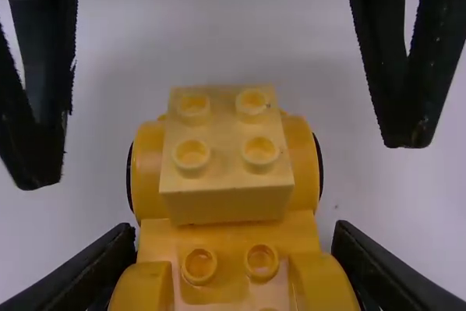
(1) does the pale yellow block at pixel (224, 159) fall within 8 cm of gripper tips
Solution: yes
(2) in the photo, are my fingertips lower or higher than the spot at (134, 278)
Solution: higher
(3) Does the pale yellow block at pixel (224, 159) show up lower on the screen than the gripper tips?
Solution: no
